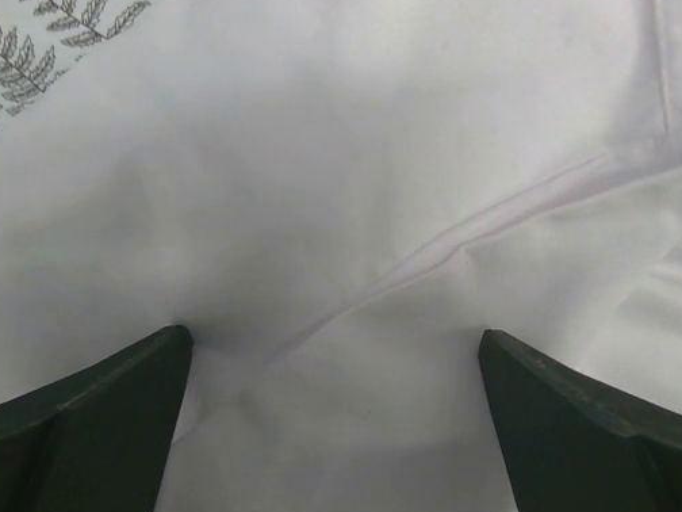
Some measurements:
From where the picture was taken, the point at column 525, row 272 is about 157 mm away.
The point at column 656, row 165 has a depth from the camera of 157 mm.
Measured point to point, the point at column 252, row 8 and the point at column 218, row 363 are 99 mm apart.
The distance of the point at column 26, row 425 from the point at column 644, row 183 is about 165 mm.
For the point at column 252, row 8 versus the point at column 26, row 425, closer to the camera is the point at column 26, row 425.
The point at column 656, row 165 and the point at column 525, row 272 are 50 mm apart.
